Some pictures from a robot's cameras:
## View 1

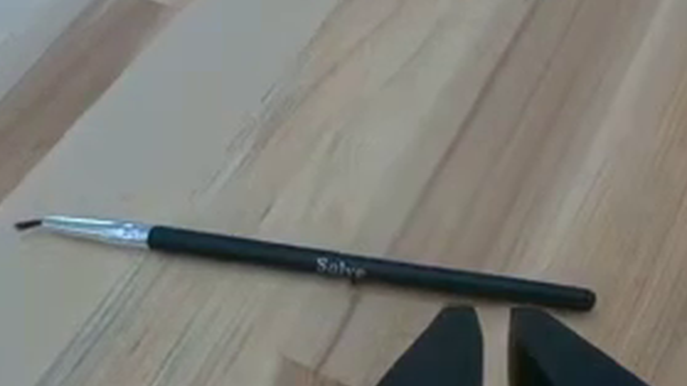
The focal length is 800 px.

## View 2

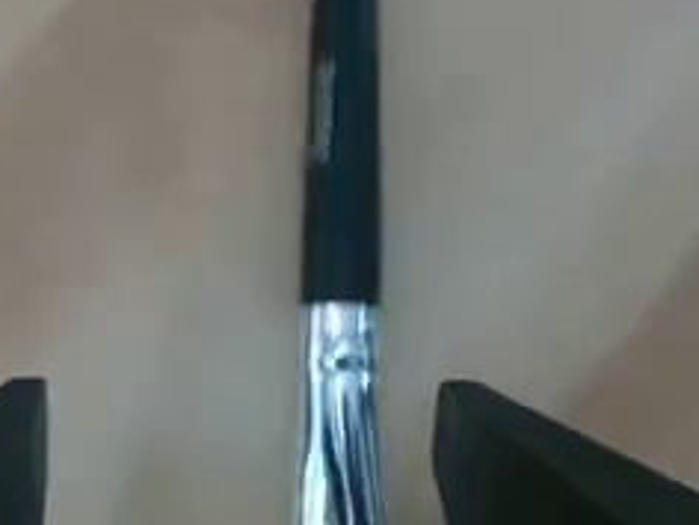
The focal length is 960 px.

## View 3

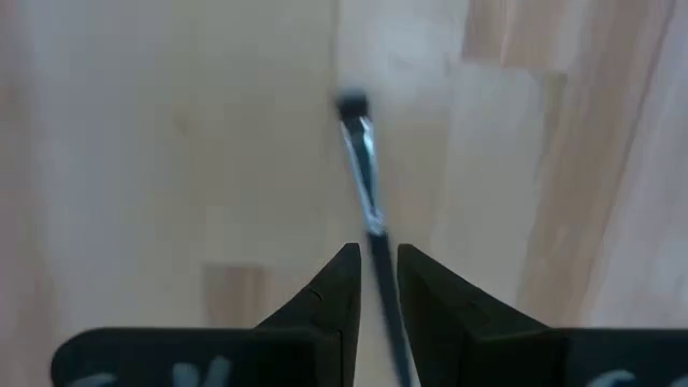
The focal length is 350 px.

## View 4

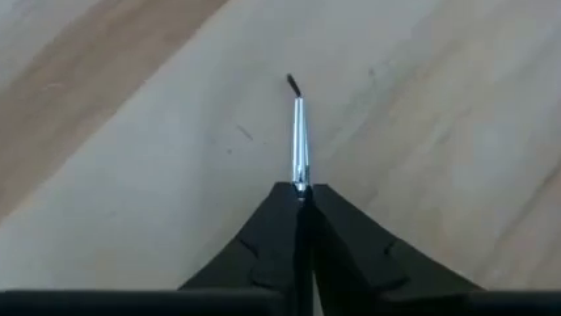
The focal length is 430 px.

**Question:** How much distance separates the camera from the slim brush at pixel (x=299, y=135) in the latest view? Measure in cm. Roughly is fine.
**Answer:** 11 centimetres

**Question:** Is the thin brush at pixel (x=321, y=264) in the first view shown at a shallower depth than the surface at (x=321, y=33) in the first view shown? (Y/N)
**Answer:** Y

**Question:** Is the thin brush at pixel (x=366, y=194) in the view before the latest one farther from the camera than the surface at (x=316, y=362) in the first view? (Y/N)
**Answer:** N

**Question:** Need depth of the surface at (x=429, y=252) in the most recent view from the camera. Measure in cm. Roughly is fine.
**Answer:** 11 centimetres

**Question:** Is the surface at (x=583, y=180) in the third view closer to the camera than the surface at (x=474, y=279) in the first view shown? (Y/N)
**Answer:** Y

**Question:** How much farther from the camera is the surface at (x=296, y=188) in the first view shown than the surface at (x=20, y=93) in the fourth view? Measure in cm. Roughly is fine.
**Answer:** 10 centimetres

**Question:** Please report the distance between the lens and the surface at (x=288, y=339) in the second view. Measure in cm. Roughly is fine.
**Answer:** 15 centimetres

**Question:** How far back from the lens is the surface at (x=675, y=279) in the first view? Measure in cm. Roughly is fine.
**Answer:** 17 centimetres

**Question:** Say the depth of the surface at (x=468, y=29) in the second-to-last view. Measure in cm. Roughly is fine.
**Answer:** 12 centimetres

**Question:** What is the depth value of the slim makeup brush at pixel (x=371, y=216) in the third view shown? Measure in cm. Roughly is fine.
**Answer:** 13 centimetres

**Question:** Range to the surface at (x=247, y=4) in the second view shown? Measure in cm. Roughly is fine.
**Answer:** 17 centimetres

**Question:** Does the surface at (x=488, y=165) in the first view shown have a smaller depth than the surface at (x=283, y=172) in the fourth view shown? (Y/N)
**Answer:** N

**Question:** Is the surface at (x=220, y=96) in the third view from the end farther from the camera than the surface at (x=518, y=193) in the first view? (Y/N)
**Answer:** N

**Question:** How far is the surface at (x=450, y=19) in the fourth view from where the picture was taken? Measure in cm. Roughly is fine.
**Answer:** 12 centimetres

